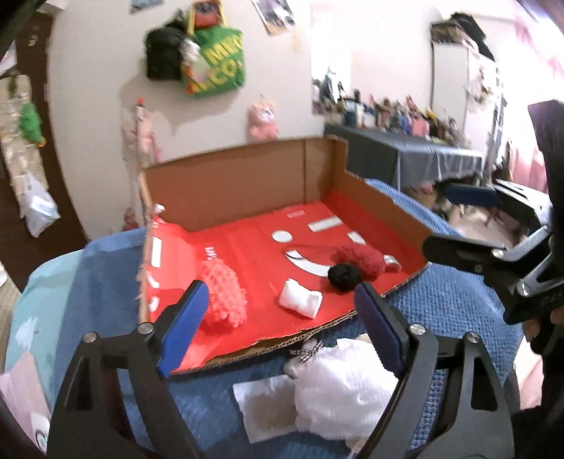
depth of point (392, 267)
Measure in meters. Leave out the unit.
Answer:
0.287
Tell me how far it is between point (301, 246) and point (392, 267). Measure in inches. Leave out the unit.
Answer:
5.7
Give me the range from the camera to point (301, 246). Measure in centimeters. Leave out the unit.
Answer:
33.5
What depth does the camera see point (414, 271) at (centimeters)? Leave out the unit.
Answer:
27.0
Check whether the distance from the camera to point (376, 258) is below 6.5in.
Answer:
no
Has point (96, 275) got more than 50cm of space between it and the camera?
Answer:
no
